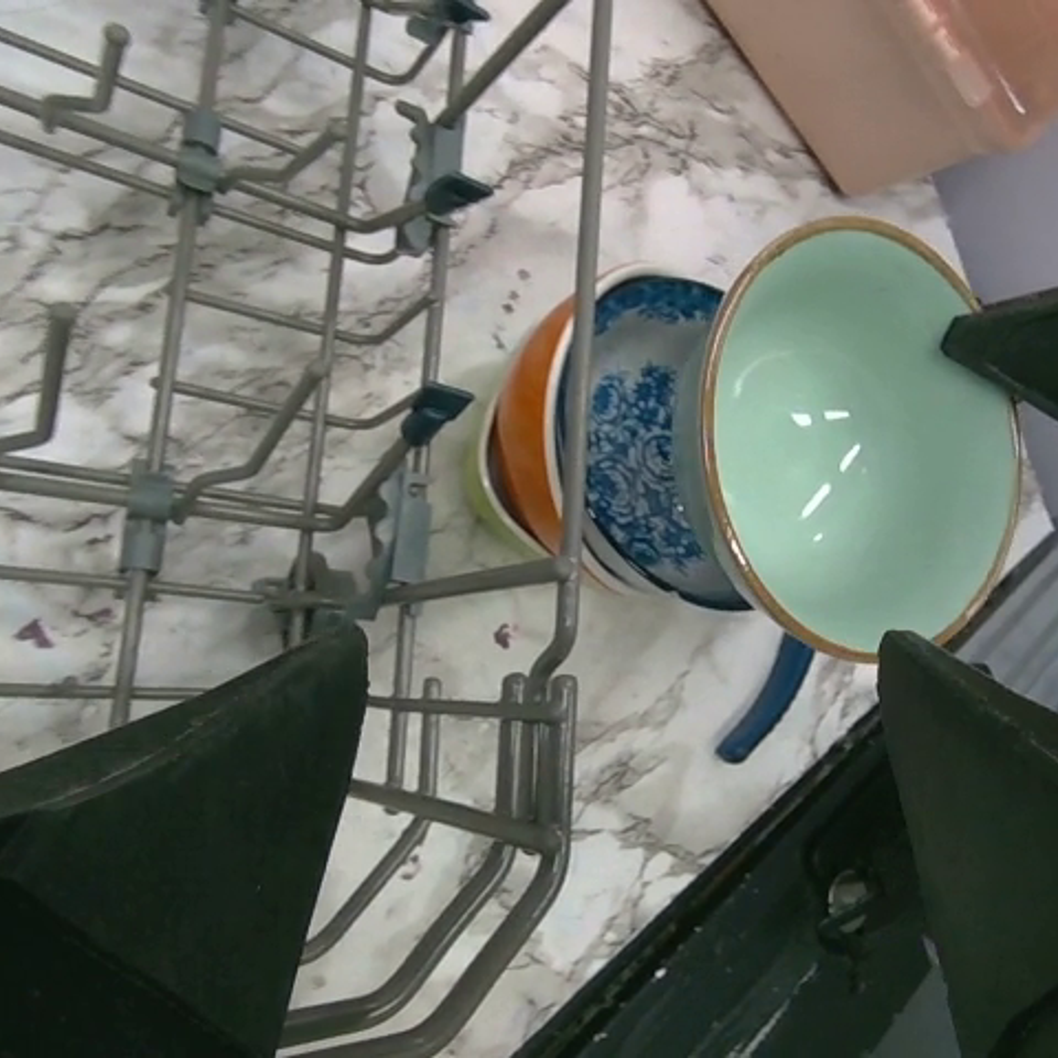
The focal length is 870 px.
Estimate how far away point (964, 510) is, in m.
0.267
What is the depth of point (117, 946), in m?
0.081
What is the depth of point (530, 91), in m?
0.390
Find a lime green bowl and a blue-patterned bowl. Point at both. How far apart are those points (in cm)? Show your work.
Lime green bowl: pixel (845, 461), depth ≈ 27.2 cm
Blue-patterned bowl: pixel (655, 318), depth ≈ 31.4 cm
Difference in the image plane ≈ 8.2 cm
Depth difference = 31.4 − 27.2 = 4.2 cm
Straight-line distance = √(difference in the image plane² + depth difference²) = √(8.2² + 4.2²) = 9.2 cm
